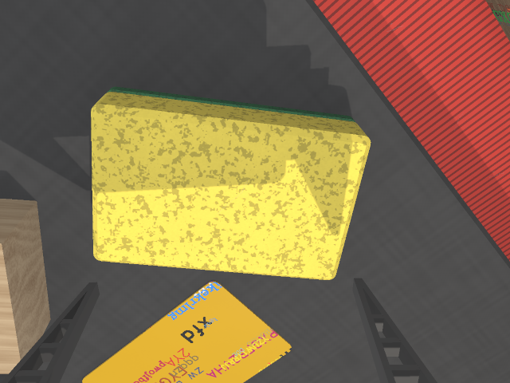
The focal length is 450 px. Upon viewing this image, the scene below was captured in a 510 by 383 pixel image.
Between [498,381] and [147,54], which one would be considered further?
[498,381]

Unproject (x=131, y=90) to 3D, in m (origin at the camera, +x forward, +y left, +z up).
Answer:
(0.152, 0.041, 0.034)

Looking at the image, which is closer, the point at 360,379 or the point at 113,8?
the point at 113,8

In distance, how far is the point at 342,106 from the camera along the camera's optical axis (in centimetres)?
16.1

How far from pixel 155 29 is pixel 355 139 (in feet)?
0.24

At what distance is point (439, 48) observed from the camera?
78.3 cm

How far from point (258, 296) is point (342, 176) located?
0.08 meters

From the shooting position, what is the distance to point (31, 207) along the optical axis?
16.7 centimetres

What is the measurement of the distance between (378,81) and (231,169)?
0.72 metres

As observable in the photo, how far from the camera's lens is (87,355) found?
206 mm

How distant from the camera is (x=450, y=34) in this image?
77.3cm

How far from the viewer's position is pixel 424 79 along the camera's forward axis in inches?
31.71

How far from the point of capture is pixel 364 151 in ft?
0.47

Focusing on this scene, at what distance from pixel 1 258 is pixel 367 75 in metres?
0.14

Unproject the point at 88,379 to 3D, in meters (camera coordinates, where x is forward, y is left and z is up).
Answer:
(0.211, 0.077, -0.087)

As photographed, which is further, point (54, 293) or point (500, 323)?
point (500, 323)

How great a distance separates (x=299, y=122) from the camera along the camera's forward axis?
0.476 ft

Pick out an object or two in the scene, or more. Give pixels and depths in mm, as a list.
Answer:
- sponge (223, 184): 145 mm
- card (197, 345): 206 mm
